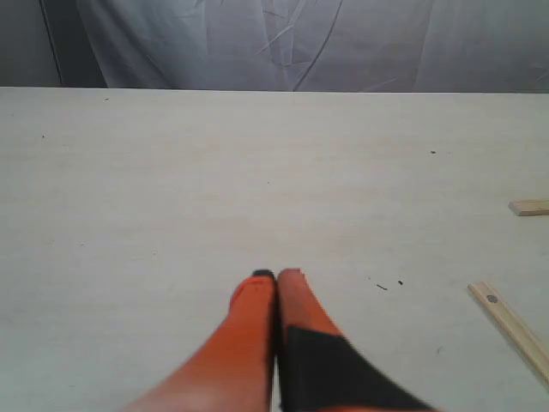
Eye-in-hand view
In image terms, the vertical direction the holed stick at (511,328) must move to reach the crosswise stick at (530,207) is up.
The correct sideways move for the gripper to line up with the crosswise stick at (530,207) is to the right.
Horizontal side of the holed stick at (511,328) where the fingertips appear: left
